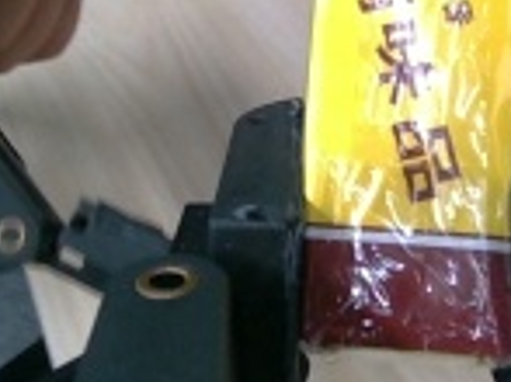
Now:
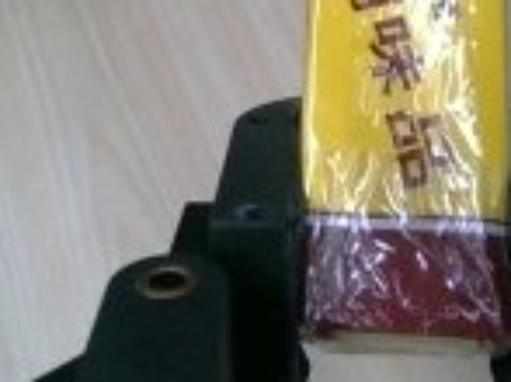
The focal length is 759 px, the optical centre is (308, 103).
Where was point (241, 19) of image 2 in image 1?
hidden
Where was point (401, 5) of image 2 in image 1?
moved
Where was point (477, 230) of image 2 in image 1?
moved
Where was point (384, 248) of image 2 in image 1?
moved
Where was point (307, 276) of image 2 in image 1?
moved
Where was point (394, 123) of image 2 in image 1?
moved
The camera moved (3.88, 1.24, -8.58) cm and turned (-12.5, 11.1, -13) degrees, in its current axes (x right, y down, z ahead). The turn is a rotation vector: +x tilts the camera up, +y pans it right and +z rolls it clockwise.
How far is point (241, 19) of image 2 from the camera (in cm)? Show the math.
Match in image 1: hidden, so can't triangulate
Estimated depth ≈ 29.3 cm
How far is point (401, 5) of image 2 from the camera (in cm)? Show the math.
Match in image 1: it moved, so can't triangulate
Estimated depth ≈ 9.1 cm
